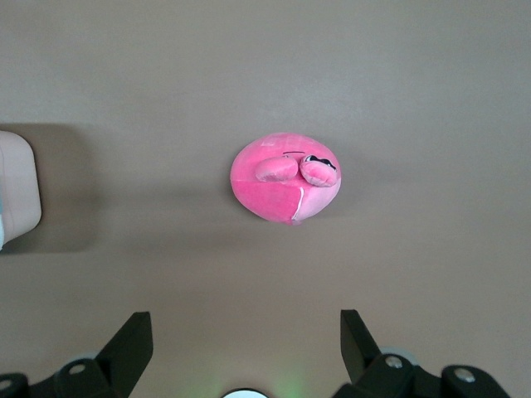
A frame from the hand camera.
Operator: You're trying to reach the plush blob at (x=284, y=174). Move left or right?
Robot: right
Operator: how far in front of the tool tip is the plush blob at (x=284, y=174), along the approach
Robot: 284 millimeters
